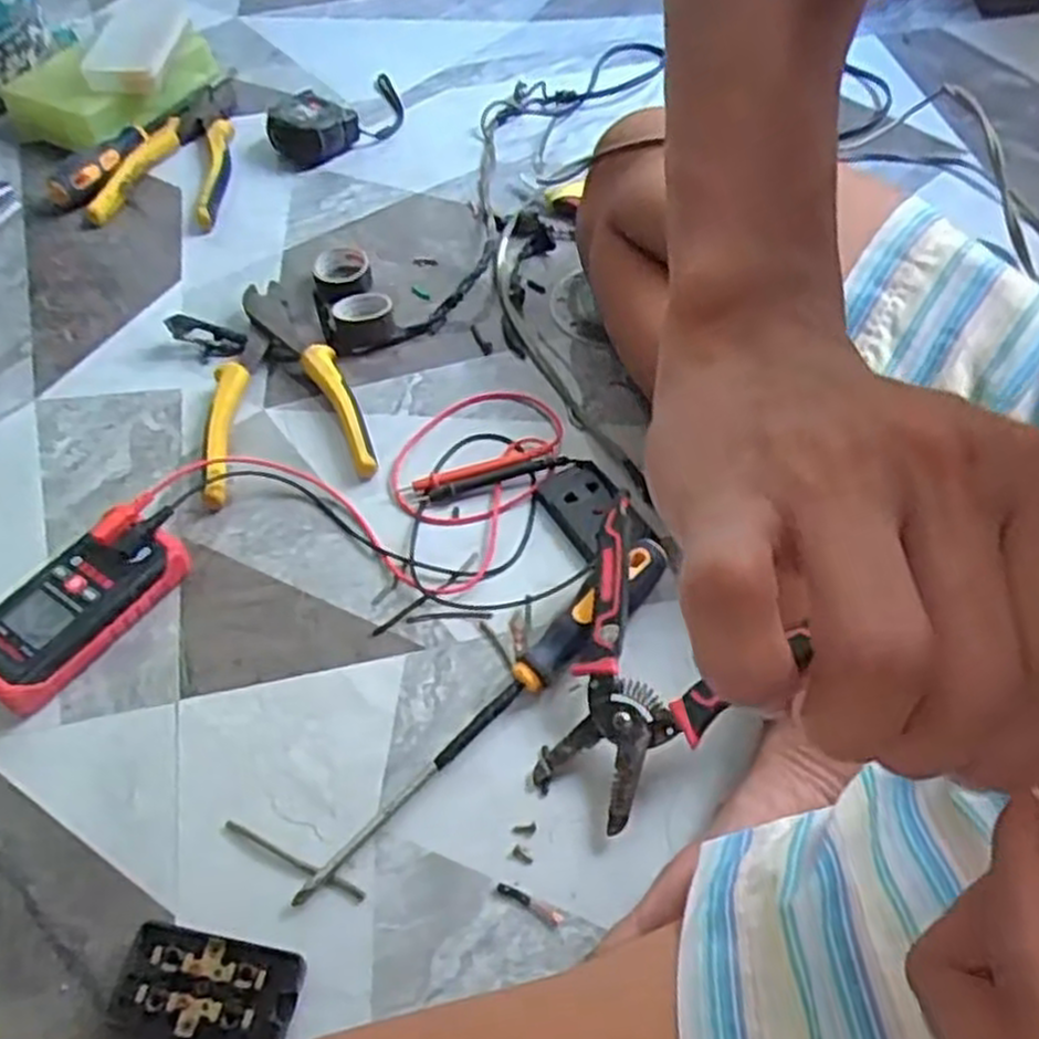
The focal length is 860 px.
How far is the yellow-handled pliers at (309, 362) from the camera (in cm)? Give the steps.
Edges: (253, 286), (213, 510)
True size across the view ~ 15.6 cm
Size in the image = sqrt((253 - 213)**2 + (510 - 286)**2) = 228 px
Depth = focal length * true size / size in the image = 860 * 15.6 / 228 = 58.8 cm
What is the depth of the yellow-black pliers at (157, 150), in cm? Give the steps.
Edges: (85, 221), (233, 81)
True size across the view ~ 17.6 cm
Size in the image = sqrt((233 - 85)**2 + (221 - 81)**2) = 204 px
Depth = focal length * true size / size in the image = 860 * 17.6 / 204 = 74.2 cm
